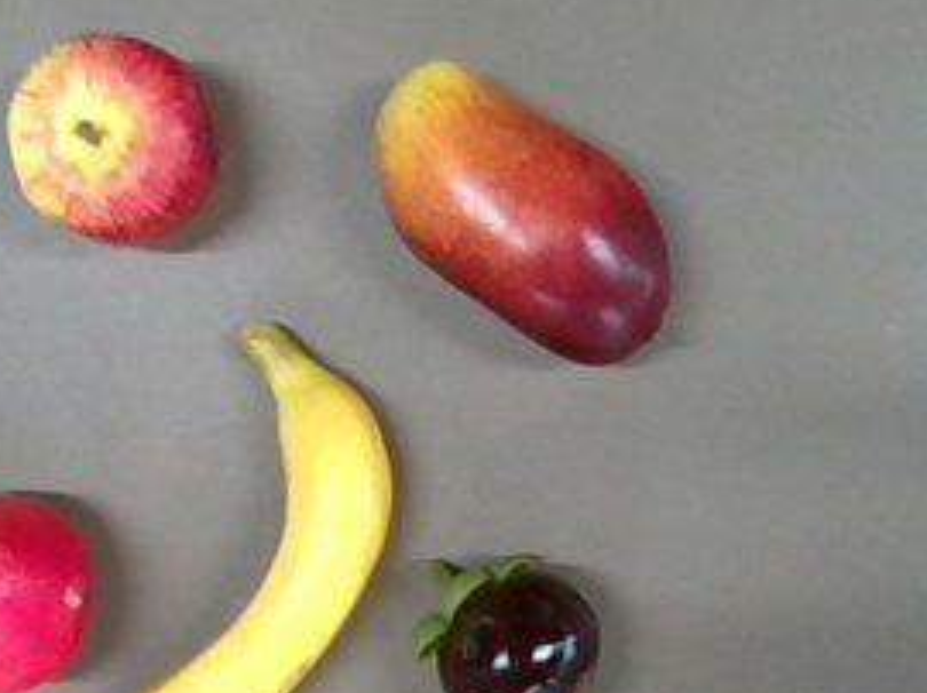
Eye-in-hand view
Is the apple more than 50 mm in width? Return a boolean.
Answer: True
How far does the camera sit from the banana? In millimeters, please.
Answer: About 485 mm
